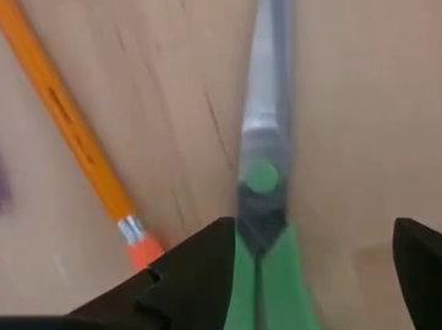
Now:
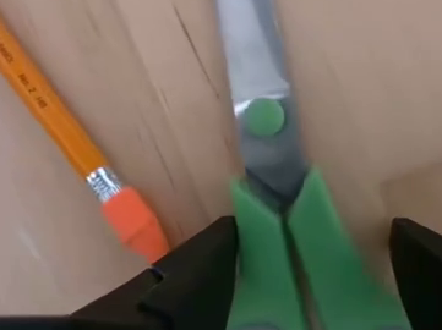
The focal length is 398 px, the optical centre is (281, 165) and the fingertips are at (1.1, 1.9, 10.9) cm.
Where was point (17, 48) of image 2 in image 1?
[76, 113]
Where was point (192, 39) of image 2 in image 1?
[216, 120]
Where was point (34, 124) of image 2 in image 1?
[80, 173]
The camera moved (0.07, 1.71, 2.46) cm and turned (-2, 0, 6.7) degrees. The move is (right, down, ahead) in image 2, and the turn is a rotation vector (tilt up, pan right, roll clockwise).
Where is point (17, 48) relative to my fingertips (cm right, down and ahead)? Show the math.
Match in image 1: (76, 113)
Lens distortion: small
With the camera's turn undone = (76, 113) rotated by (2, 0, -6.7) degrees = (70, 123)
Parallax in y = 123 − 48 = 75 px
Pixels from centre = 123 − 165 = -42 px
Depth = (focal length × move down − pixels from centre × move ahead) / parallax = (398 × 1.71 − (-42) × 2.46) / 75 = (680.58 − (-103.32)) / 75 = 783.9 / 75 = 10.5 cm
Right of the camera = (x − centre x) × depth / focal length = (17 − 281) × 10.5 / 398 = -7.0 cm
Down from the camera = (y − centre y) × depth / focal length = (48 − 165) × 10.5 / 398 = -3.1 cm
From the fingertips = (right, down, depth) − fingertips = (-7.0, -3.1, 10.5) − (1.1, 1.9, 10.9) = (-8.1, -5.0, -0.4) cm
Is that point where the fingertips would close? no
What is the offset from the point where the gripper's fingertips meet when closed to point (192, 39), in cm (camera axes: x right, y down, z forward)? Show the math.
Match in image 1: (216, 120)
Lens distortion: small
With the camera's turn undone = (216, 120) rotated by (2, 0, -6.7) degrees = (210, 114)
Parallax in y = 114 − 39 = 75 px
Pixels from centre = 114 − 165 = -51 px
Depth = (focal length × move down − pixels from centre × move ahead) / parallax = (398 × 1.71 − (-51) × 2.46) / 75 = (680.58 − (-125.46)) / 75 = 806.04 / 75 = 10.7 cm
Right of the camera = (x − centre x) × depth / focal length = (192 − 281) × 10.7 / 398 = -2.4 cm
Down from the camera = (y − centre y) × depth / focal length = (39 − 165) × 10.7 / 398 = -3.4 cm
From the fingertips = (right, down, depth) − fingertips = (-2.4, -3.4, 10.7) − (1.1, 1.9, 10.9) = (-3.5, -5.3, -0.2) cm
Is that point where the fingertips would close? no
